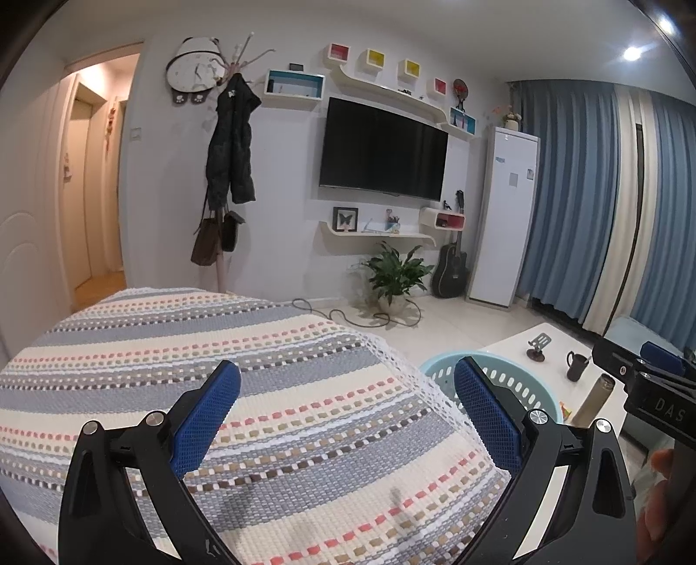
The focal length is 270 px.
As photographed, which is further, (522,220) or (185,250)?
(522,220)

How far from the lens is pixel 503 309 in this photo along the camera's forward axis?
7.528 ft

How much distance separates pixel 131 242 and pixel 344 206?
58.61 inches

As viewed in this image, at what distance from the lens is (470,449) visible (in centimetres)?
19.4

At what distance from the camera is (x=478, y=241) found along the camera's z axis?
227.4cm

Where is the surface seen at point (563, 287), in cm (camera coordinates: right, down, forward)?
(204.2, 0.4, 192.3)

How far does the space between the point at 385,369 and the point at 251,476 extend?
19.1cm

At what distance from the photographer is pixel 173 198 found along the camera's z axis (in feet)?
4.270

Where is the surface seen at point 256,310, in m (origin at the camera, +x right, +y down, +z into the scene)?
(-0.132, 0.033, 0.372)

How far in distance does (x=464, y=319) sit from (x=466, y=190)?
48.64 inches

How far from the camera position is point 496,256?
2.193 meters

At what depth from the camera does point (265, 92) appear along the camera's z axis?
122.2 cm

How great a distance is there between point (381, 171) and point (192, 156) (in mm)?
1278

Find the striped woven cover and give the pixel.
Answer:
(244, 391)

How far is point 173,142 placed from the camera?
3.846ft

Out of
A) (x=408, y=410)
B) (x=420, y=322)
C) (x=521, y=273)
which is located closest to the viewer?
(x=408, y=410)

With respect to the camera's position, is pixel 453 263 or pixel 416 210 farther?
pixel 453 263

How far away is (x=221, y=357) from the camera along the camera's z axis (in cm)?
27.0
